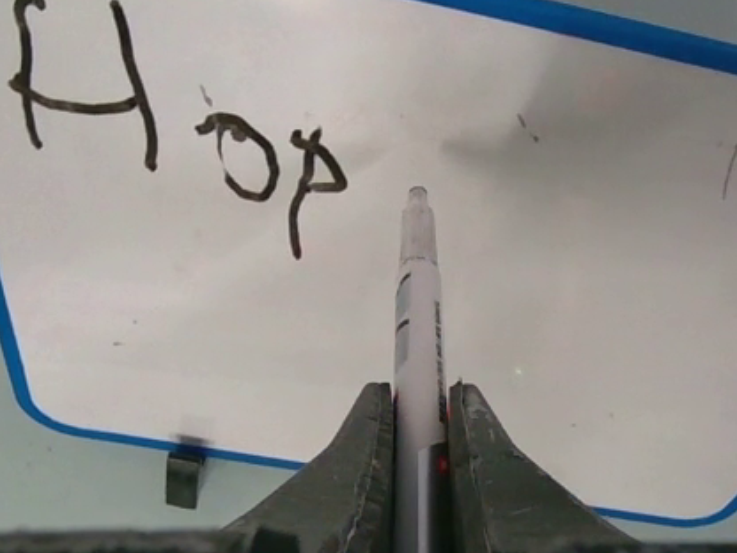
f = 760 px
How much farther into the scene does the point at (472, 319) lie than the point at (429, 408) (centimeters)? Digits only. -> 12.2
Camera-to-point at (105, 227) range (centimeters)? Digits only. -> 23.9
Which one is less deep in the scene, the point at (9, 399) or the point at (147, 277)? -> point at (147, 277)
From this vantage point, how far off is the point at (511, 45) (centimeters)? Digits only. -> 18.4
